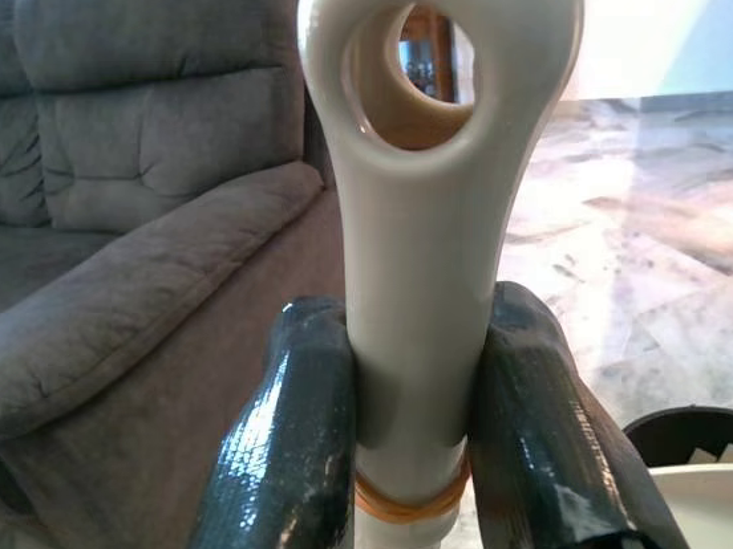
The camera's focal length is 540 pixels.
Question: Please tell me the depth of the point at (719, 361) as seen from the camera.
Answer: About 1.15 meters from the camera.

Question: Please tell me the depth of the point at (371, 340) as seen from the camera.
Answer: About 0.08 meters from the camera.

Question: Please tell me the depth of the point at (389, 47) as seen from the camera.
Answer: About 0.07 meters from the camera.

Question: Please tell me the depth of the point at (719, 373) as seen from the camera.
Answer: About 1.12 meters from the camera.

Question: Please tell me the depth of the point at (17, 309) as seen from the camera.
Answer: About 0.74 meters from the camera.

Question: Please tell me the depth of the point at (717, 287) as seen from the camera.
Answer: About 1.37 meters from the camera.

